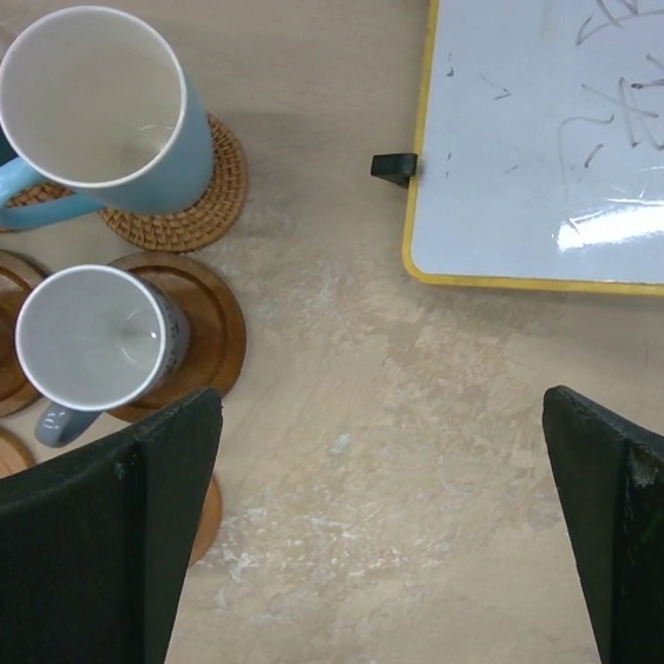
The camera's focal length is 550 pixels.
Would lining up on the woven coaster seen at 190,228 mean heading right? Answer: nope
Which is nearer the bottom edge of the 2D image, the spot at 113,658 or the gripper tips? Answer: the spot at 113,658
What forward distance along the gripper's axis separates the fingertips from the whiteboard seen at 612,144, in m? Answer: about 0.176 m
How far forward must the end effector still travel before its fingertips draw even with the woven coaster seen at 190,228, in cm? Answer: about 19.1 cm
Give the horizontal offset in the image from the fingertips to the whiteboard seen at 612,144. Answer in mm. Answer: 121 mm right
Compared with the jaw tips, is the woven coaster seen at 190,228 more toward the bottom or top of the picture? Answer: top
